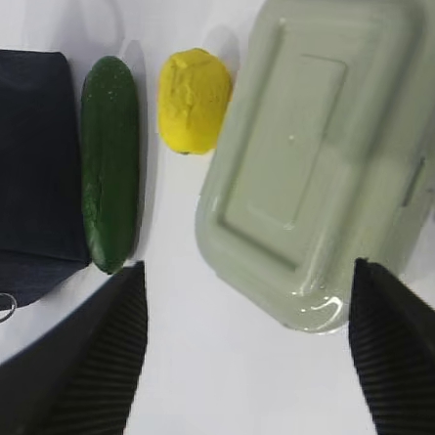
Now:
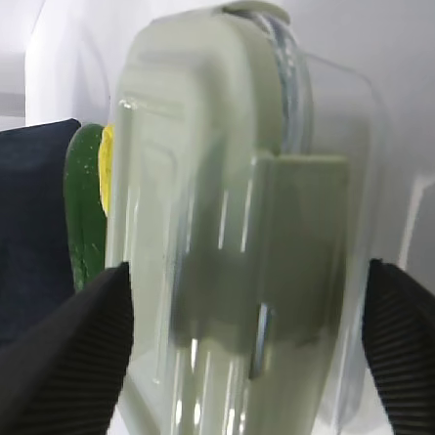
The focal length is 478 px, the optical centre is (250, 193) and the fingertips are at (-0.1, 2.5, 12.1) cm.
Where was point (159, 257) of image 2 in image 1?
[312, 135]
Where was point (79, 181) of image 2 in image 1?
[102, 104]
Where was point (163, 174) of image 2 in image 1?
[326, 77]
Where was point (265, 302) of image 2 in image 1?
[427, 156]
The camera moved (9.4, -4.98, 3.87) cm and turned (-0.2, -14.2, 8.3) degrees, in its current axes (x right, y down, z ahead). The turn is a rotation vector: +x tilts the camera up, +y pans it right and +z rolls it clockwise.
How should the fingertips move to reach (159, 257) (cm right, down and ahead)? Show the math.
Same point in image 1: (312, 135)
Lens distortion: small
Without the rotation = (312, 135) rotated by (0.2, 14.2, -8.3) degrees = (429, 112)
Disparity in x = 429 - 159 = 270 px
Pixels from centre = 429 - 250 = 179 px
Depth = (focal length * move right - pixels from centre * move ahead) / disparity = (478 * 9.4 - 179 * 3.87) / 270 = (4493.2 - 692.73) / 270 = 3800.47 / 270 = 14.1 cm
Right of the camera = (x - centre x) * depth / focal length = (159 - 250) * 14.1 / 478 = -2.7 cm
Down from the camera = (y - centre y) * depth / focal length = (257 - 193) * 14.1 / 478 = 1.9 cm
Offset = (right, down, depth) - fingertips = (-2.7, 1.9, 14.1) - (-0.1, 2.5, 12.1) = (-2.6, -0.6, 2.0) cm
Is that point where the fingertips would close? no
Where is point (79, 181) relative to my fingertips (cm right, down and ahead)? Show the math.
Same point in image 1: (102, 104)
Lens distortion: small
Without the rotation = (102, 104) rotated by (0.2, 14.2, -8.3) degrees = (214, 119)
Disparity in x = 214 - 79 = 135 px
Pixels from centre = 214 - 250 = -36 px
Depth = (focal length * move right - pixels from centre * move ahead) / disparity = (478 * 9.4 - (-36) * 3.87) / 135 = (4493.2 - (-139.32)) / 135 = 4632.52 / 135 = 34.3 cm
Right of the camera = (x - centre x) * depth / focal length = (79 - 250) * 34.3 / 478 = -12.3 cm
Down from the camera = (y - centre y) * depth / focal length = (181 - 193) * 34.3 / 478 = -0.9 cm
Offset = (right, down, depth) - fingertips = (-12.3, -0.9, 34.3) - (-0.1, 2.5, 12.1) = (-12.2, -3.4, 22.2) cm
Is that point where the fingertips would close? no
